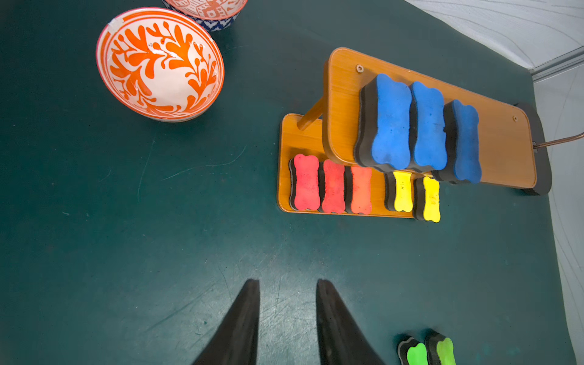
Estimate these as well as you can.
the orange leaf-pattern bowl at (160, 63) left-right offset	left 15.1 cm
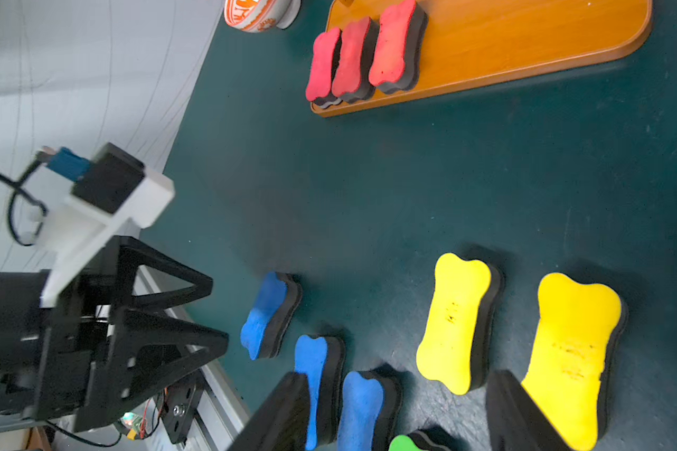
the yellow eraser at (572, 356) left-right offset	right 8.5 cm
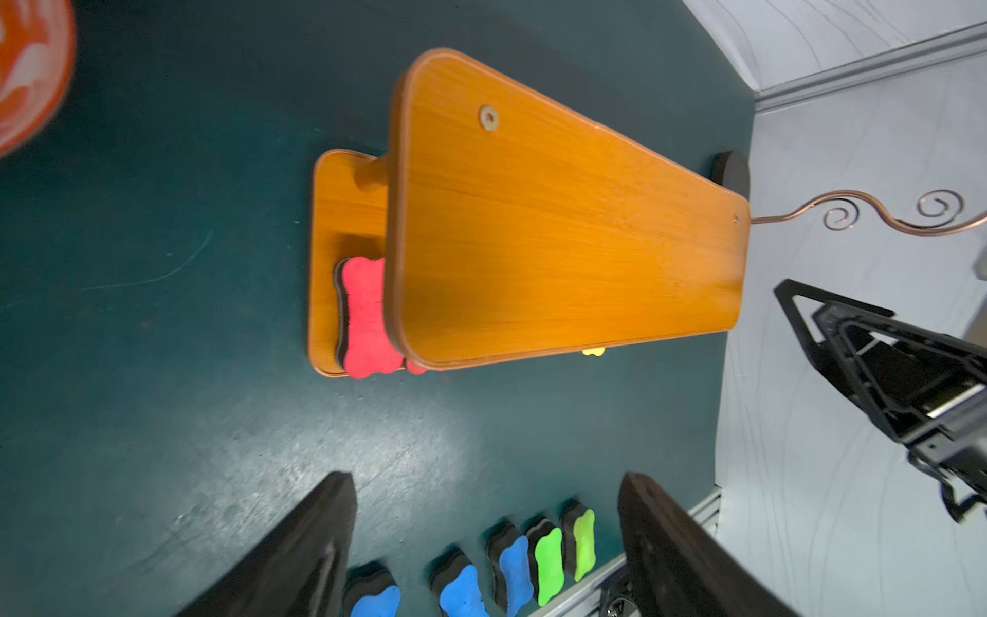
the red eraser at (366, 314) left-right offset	left 7.5 cm
